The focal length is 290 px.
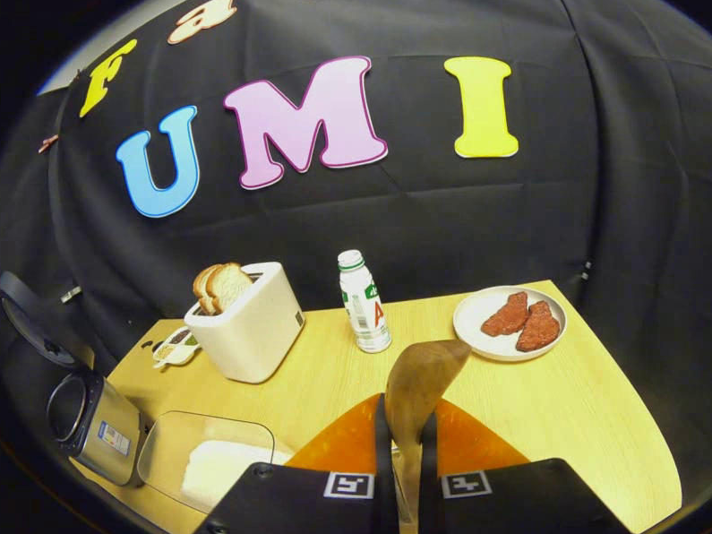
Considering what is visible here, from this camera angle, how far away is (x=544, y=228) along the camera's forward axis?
0.655 metres

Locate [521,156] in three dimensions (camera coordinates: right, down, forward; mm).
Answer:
(398, -318, 580)

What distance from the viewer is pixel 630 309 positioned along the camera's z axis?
1.715 feet

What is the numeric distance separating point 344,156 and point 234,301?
0.426 metres

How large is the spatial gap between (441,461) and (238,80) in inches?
32.95

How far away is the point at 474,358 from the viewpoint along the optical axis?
412 millimetres

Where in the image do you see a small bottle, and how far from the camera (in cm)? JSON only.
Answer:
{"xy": [364, 304], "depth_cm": 45.7}

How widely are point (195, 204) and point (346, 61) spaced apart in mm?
558

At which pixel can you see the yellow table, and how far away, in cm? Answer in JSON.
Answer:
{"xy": [590, 424], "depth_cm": 21.5}

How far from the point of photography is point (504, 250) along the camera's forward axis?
69.1 cm

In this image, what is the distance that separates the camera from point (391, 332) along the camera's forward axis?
0.546m

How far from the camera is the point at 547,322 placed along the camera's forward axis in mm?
401

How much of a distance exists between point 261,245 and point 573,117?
0.931 metres

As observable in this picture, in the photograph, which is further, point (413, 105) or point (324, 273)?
point (324, 273)

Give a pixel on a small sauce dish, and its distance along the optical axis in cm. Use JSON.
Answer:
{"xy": [173, 348], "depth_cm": 59.7}

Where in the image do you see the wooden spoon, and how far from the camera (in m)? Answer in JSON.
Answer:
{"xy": [416, 383], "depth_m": 0.104}

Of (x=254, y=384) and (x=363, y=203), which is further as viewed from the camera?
(x=363, y=203)

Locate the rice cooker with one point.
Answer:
[94,424]

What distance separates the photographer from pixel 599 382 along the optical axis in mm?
264

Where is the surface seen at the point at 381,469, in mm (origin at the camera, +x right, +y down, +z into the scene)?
(4, 74, 71)

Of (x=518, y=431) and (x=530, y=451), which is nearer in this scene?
(x=530, y=451)

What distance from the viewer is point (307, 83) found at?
54.7 cm
